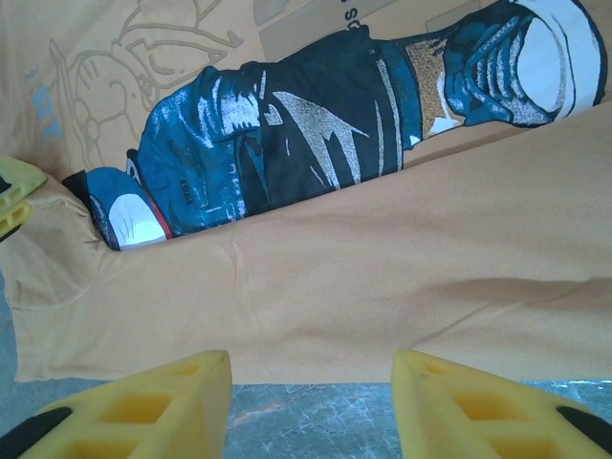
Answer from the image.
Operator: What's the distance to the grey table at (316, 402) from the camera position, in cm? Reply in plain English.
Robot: The grey table at (316, 402) is at a depth of 22.5 cm.
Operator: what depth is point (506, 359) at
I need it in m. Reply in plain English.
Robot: Along the camera's viewing axis, point (506, 359) is 0.164 m out.
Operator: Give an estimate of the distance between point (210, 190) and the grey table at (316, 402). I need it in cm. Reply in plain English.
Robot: Taking depth into account, point (210, 190) and the grey table at (316, 402) are 14.4 cm apart.
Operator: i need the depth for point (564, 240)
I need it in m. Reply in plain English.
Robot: Point (564, 240) appears at a camera distance of 0.144 m.
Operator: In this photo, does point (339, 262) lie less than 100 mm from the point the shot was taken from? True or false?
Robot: False
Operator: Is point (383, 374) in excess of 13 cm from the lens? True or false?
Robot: True
